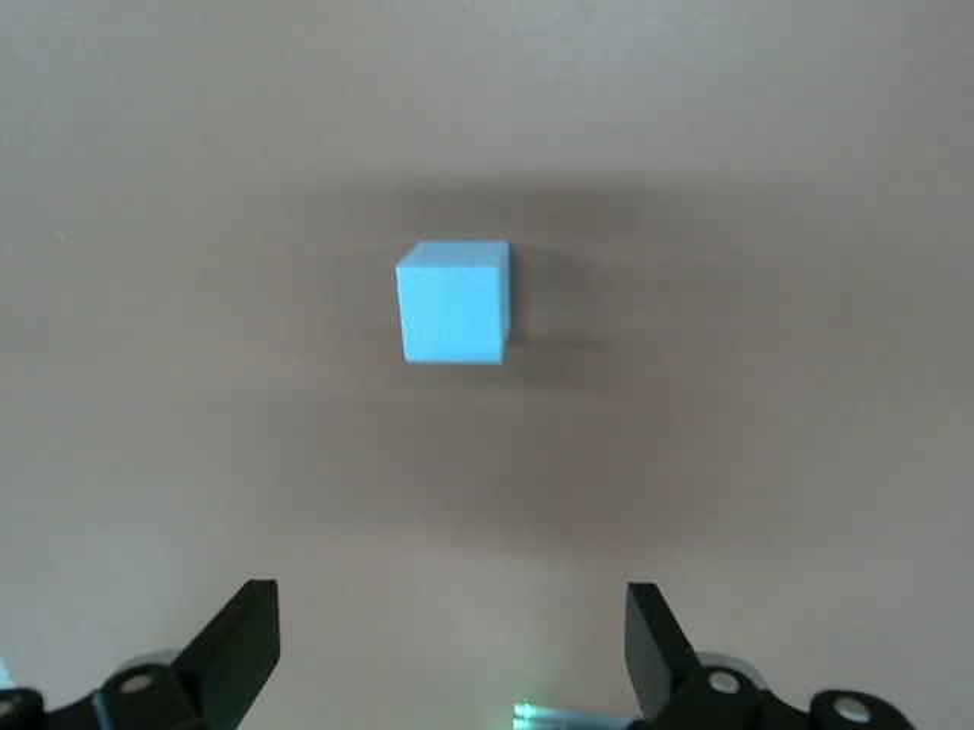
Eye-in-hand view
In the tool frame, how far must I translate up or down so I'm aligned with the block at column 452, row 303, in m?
up by 0.086

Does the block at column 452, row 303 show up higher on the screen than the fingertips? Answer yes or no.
yes

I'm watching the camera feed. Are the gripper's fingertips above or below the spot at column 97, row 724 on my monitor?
above

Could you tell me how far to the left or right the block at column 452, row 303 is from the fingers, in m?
left by 0.013

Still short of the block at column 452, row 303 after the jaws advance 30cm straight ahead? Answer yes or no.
no

